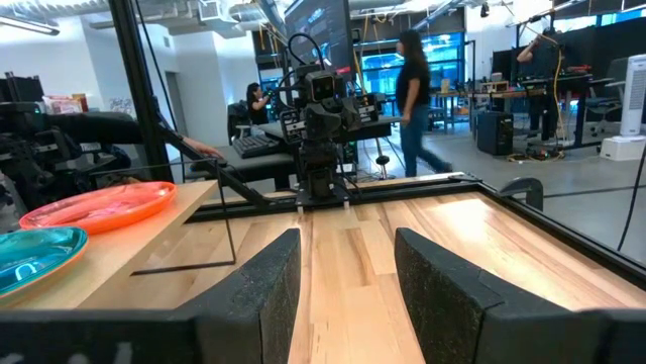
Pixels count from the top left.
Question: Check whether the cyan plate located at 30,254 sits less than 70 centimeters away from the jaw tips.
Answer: Yes.

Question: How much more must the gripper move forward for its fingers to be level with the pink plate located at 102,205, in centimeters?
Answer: 28.8 centimeters.

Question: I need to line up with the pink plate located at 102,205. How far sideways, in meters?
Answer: 0.296 meters left.

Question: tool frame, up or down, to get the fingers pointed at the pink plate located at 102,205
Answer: Down.

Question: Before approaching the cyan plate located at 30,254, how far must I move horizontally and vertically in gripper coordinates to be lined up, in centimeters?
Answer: 27.1 centimeters left and 10.5 centimeters down.

